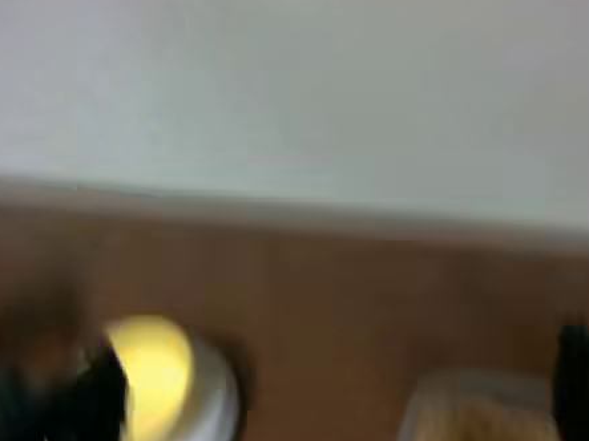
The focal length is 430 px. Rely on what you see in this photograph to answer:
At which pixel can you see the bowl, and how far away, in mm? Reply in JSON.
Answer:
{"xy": [153, 371], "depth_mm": 382}

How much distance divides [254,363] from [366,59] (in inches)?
13.68

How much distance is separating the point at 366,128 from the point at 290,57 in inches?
4.67

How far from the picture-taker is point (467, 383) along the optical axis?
40.2 centimetres

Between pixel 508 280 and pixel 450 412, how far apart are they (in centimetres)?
24.3

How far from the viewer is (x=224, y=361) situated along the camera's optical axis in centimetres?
46.3

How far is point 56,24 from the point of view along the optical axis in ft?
1.88

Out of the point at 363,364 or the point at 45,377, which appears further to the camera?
the point at 45,377

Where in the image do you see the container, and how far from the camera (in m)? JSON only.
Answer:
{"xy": [479, 424], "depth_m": 0.305}

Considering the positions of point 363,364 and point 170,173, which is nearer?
point 363,364

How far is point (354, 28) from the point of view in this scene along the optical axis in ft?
1.48

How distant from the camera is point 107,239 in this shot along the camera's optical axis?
0.67 meters

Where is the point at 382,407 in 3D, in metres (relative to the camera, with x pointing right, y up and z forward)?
(0.082, -0.174, 0.395)

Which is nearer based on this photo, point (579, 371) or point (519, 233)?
point (579, 371)

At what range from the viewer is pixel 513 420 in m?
0.30

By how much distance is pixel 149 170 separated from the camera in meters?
0.68

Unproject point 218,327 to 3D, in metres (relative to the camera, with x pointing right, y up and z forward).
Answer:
(-0.085, -0.123, 0.502)

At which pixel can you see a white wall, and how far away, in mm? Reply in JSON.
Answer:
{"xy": [333, 77], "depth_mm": 489}

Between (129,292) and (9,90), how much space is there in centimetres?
36.7

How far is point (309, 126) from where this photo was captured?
1.760ft
